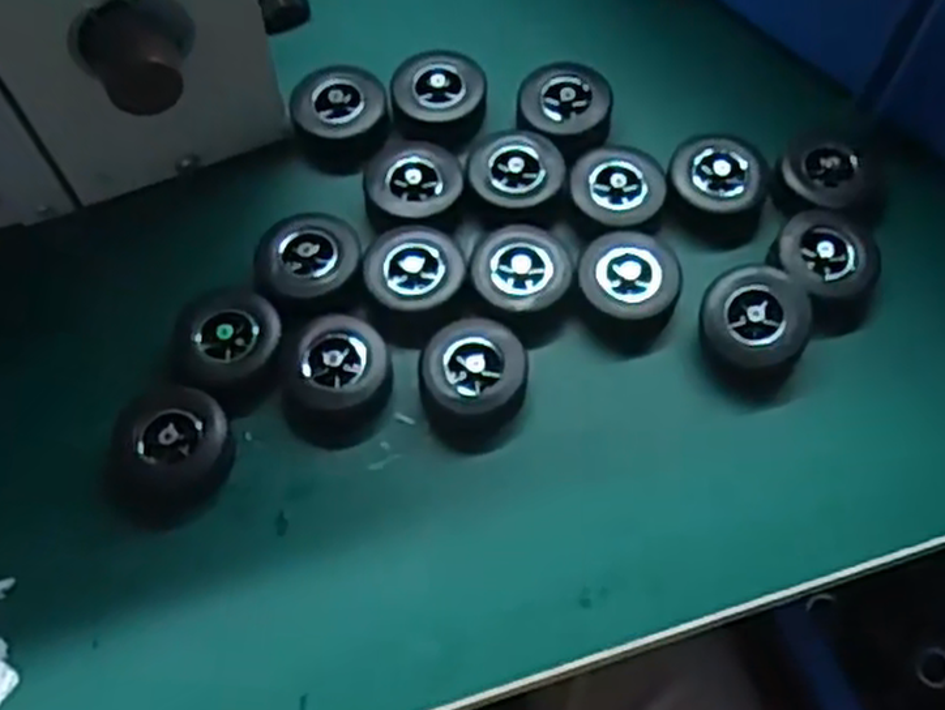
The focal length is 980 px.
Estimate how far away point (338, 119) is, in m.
0.381
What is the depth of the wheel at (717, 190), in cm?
37.3
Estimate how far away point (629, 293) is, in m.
0.344
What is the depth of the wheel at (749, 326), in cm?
34.3
